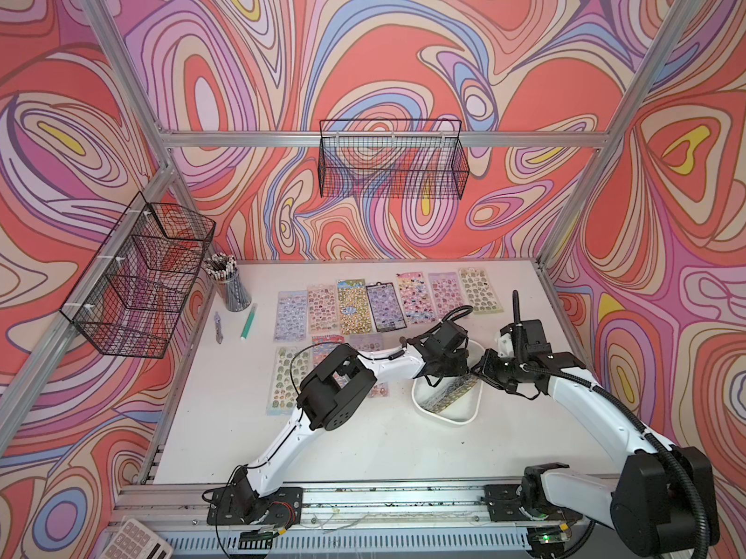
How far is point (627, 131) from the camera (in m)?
0.875
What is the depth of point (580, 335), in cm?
106.9
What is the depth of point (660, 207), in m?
0.767
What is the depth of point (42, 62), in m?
0.590
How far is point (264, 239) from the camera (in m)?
1.189
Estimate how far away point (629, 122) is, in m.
0.866
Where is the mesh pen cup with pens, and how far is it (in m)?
(221, 269), 0.965 m
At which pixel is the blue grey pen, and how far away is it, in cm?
(217, 319), 105.4 cm
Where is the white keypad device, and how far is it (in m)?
(131, 540), 0.693 m
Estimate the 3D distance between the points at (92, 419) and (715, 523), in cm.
102.2
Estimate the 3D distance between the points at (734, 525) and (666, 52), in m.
0.964
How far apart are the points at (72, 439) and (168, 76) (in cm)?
81.1
